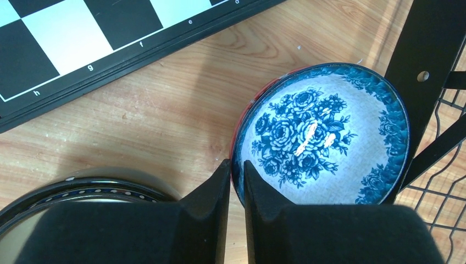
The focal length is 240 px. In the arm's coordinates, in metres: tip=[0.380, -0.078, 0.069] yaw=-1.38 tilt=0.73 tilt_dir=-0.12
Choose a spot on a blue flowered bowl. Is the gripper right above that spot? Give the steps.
Blue flowered bowl: pixel (321, 137)
Going straight down, the gripper lands at: (219, 143)
Error right in the picture ≈ 0.073 m
Error up in the picture ≈ 0.010 m
Picture right, in the arm's axes = (cos(yaw), sin(yaw)) = (cos(-1.38), sin(-1.38)) = (0.190, -0.982)
Picture up, in the arm's axes = (-sin(yaw), cos(yaw)) = (0.982, 0.190)
Move = error right × picture right + error up × picture up = 0.073 × (0.190, -0.982) + 0.010 × (0.982, 0.190) = (0.024, -0.070) m
Goal = tip + move = (0.380, -0.078) + (0.024, -0.070) = (0.404, -0.148) m
Length of the move = √(0.024² + (-0.070)²) = 0.074 m
Lined up (within 0.02 m)? 0.074 ≥ 0.02, so no
